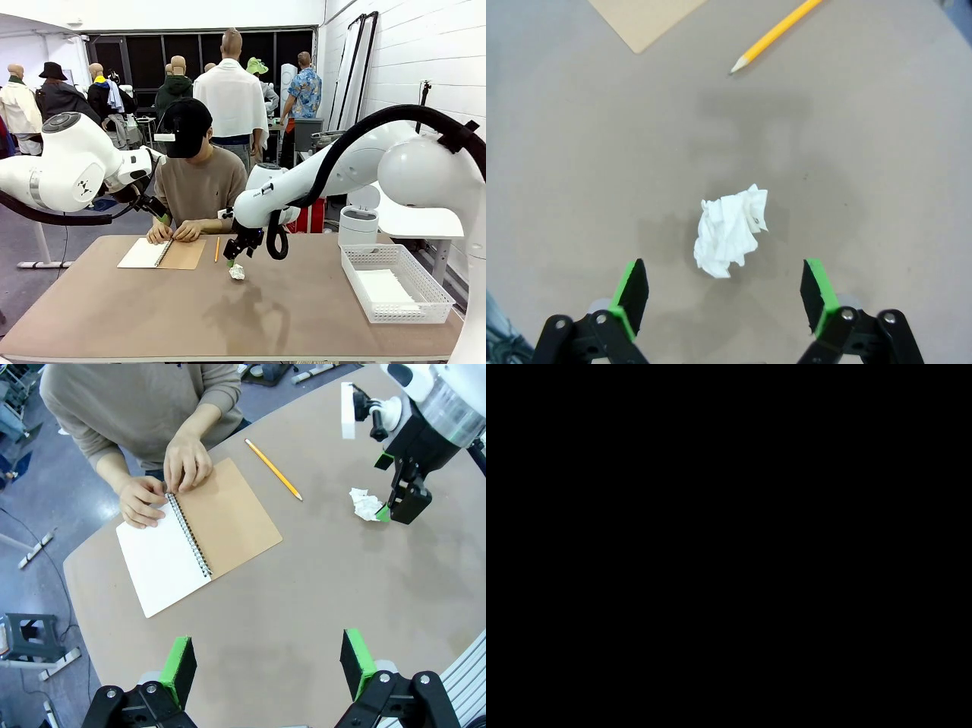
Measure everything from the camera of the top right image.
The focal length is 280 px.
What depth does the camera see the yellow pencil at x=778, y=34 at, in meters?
approx. 0.178 meters

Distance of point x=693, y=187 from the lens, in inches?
approx. 7.9 inches

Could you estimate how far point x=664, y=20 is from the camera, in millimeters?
approx. 186 millimeters

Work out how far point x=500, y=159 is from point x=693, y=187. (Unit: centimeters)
approx. 21.2 centimeters

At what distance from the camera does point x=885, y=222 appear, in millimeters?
approx. 191 millimeters

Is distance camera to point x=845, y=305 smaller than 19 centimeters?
yes

